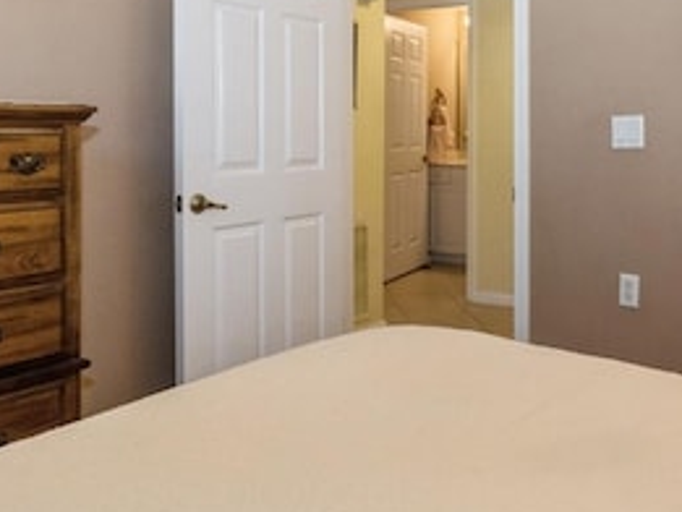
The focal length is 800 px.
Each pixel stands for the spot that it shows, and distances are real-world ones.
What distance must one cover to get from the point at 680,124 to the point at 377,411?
1.76 m

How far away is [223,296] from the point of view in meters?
3.01

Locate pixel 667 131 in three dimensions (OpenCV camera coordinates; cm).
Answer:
(112, -42, 259)

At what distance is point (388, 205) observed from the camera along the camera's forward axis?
6.53 meters

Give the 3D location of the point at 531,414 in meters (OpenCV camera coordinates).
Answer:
(0.31, 0.25, 1.30)

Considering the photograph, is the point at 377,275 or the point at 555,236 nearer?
the point at 555,236

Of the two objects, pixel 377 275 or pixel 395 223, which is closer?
pixel 377 275

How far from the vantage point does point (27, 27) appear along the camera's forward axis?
105 inches

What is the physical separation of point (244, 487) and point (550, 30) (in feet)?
7.40

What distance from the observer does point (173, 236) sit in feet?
10.4

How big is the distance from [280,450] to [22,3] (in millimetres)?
1967

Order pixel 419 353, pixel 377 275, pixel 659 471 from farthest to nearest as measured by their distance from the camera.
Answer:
pixel 377 275 → pixel 419 353 → pixel 659 471

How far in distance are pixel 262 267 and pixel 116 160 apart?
0.62 meters

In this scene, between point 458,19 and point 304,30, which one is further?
point 458,19

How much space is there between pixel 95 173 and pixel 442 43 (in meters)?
4.93

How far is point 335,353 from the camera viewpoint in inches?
66.9

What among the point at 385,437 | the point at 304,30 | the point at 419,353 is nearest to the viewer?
the point at 385,437

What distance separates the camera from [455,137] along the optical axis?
7.24 metres

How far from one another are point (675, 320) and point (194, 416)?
6.15 feet

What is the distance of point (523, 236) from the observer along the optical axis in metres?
3.01

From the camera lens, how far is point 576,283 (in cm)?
291

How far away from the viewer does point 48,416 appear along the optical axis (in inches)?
88.5

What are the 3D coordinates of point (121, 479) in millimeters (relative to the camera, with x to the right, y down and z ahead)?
(-256, 270, 1153)
